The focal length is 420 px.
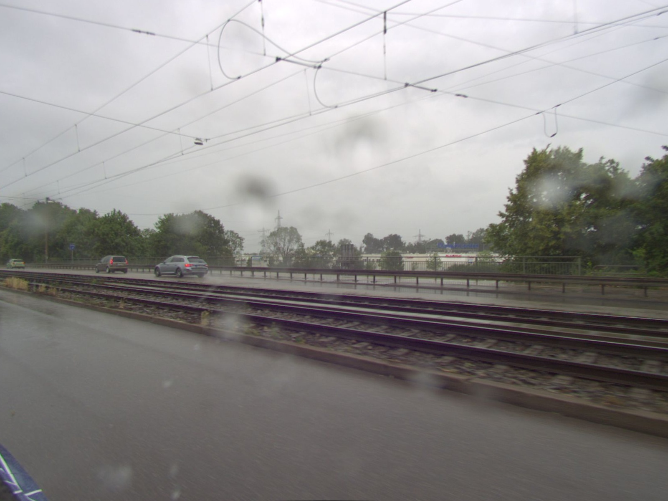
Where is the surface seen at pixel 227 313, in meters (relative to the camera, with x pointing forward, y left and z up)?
(10.97, 2.82, -1.62)

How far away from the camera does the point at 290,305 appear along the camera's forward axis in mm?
11883

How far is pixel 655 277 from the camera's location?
1790 centimetres

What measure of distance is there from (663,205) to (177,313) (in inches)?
824

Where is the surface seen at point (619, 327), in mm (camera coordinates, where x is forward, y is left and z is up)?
(8041, -5474, -1435)

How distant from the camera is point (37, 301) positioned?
14037 millimetres

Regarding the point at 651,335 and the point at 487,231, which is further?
the point at 487,231

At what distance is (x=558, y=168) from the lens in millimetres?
23563

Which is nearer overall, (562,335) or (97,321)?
(562,335)

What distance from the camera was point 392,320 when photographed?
8512 mm

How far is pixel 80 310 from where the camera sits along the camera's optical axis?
449 inches

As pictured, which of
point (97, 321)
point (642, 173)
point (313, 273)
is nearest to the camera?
point (97, 321)

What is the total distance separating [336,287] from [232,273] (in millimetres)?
10835

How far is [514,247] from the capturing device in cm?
2671

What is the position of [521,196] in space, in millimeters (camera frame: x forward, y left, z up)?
(25309, -11352, 3182)

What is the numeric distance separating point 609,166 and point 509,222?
583 centimetres

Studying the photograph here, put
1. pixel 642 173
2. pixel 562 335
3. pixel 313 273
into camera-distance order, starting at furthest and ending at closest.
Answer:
pixel 313 273 → pixel 642 173 → pixel 562 335

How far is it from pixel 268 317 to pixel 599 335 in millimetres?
6670

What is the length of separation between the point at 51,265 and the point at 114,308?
75618 millimetres

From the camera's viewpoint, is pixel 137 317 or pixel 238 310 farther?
pixel 238 310

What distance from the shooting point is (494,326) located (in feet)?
26.5

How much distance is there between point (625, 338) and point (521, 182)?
67.6 ft

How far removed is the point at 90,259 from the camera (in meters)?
64.8
